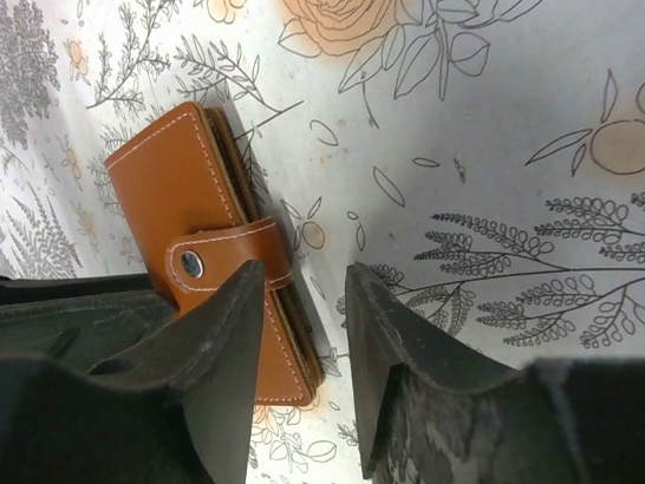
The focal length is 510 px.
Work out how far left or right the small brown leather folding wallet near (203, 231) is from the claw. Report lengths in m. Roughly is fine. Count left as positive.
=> +0.03
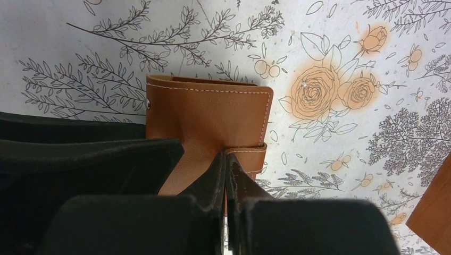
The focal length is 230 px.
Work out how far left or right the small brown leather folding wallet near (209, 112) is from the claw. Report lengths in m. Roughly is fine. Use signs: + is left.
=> +0.01
